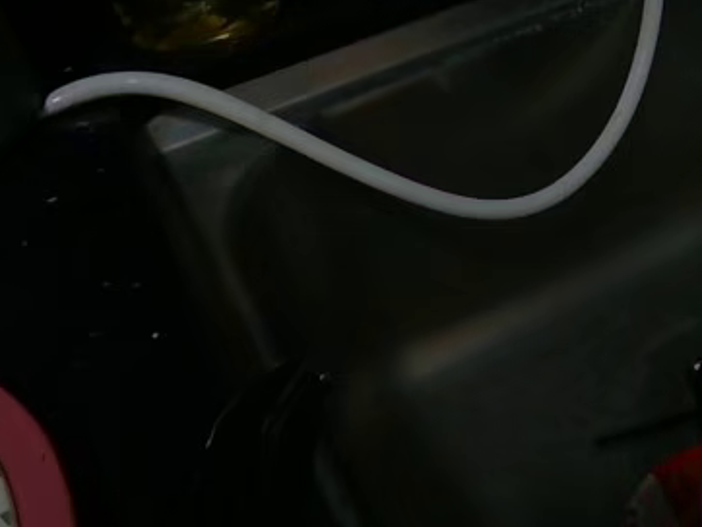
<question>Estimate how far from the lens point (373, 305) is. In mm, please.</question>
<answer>That's 443 mm.</answer>
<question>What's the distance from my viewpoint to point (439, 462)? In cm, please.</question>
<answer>The depth is 43.5 cm.</answer>
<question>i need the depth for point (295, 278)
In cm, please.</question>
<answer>Looks like 39.6 cm.</answer>
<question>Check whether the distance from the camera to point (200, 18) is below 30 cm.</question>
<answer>nope</answer>
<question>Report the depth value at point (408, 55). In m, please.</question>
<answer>Close to 0.399 m.</answer>
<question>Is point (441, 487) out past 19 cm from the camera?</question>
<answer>yep</answer>
